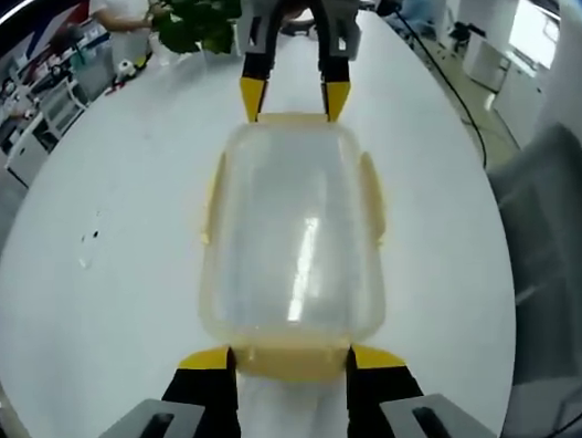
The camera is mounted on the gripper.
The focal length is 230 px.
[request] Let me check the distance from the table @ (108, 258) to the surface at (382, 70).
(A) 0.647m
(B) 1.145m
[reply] (A) 0.647m
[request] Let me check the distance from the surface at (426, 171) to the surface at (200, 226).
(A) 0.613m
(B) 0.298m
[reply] (B) 0.298m
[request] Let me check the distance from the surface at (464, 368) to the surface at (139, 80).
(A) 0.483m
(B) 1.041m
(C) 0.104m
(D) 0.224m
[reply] (B) 1.041m
